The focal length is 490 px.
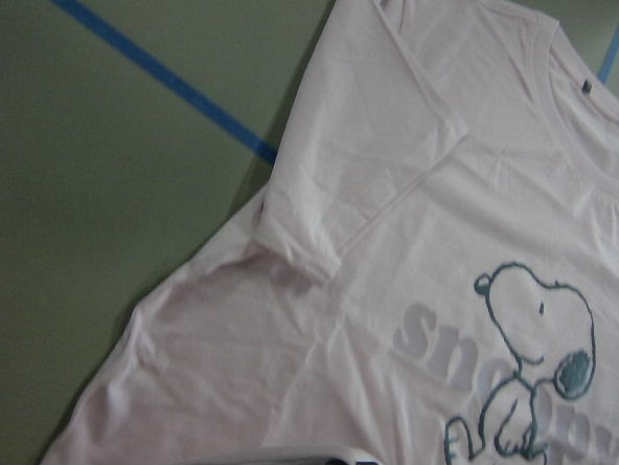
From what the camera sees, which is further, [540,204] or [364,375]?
[540,204]

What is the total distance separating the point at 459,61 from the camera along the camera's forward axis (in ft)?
1.205

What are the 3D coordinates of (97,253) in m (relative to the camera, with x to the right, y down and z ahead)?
(-0.115, 0.012, 0.266)

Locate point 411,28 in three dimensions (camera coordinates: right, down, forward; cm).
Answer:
(7.5, -15.0, 35.6)

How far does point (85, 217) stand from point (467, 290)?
0.822 feet

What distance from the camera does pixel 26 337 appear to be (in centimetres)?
25.0

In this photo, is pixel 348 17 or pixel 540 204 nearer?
pixel 348 17

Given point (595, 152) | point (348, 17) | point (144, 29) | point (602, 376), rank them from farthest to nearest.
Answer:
1. point (595, 152)
2. point (602, 376)
3. point (348, 17)
4. point (144, 29)

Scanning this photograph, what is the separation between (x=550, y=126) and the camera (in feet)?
1.275

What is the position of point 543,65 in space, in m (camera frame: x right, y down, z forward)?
(0.192, -0.137, 0.395)

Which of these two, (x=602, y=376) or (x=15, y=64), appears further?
(x=602, y=376)

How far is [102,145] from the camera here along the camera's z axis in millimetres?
274

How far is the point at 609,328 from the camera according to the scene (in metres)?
0.381

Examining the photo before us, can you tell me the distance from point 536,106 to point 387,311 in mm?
213

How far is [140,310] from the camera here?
269mm

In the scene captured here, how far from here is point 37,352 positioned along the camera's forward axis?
0.250m

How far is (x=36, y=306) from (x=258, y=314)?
0.385 feet

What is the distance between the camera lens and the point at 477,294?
344 mm

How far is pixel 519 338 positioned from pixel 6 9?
384mm

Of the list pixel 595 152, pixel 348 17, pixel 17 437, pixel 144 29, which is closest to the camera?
pixel 17 437

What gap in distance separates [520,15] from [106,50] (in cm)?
32.0

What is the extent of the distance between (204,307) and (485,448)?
213mm

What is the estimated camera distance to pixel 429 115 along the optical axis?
1.154 feet
